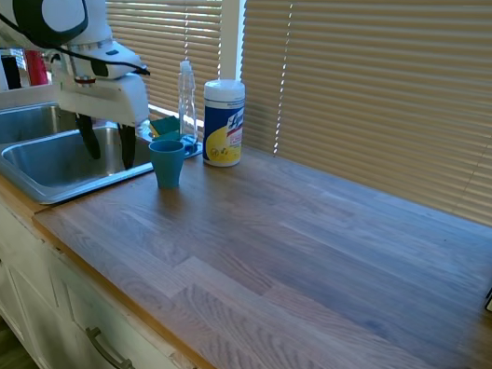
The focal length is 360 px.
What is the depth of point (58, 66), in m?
0.629
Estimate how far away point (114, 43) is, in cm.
56.4
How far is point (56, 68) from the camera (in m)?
0.617
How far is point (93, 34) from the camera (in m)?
0.528
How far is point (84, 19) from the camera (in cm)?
48.3
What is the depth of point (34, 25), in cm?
43.6
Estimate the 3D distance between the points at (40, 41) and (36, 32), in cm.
1.3
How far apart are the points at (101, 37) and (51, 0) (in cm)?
10.5
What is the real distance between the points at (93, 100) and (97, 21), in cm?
12.0
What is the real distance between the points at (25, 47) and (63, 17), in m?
0.069
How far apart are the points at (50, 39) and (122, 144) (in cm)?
20.8
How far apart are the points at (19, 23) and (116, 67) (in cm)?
13.3
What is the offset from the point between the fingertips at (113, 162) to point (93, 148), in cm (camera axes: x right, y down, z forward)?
-3.8, -2.7, 0.2
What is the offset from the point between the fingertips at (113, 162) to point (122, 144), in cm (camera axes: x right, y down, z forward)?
3.0, -2.1, -6.1
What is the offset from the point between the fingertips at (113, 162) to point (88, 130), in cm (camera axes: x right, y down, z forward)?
-4.0, -5.6, -2.0
